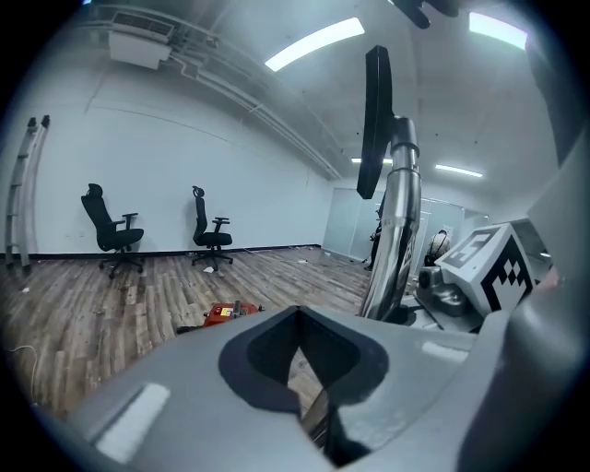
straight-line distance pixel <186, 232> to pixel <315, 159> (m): 3.66
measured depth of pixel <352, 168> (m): 4.74
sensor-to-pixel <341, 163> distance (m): 4.95
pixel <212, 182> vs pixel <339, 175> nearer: pixel <212, 182>
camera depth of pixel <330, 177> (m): 5.27
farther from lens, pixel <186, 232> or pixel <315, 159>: pixel <315, 159>
